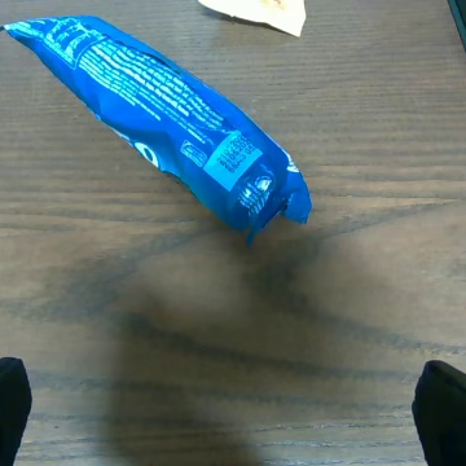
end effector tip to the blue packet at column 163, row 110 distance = 14 centimetres.
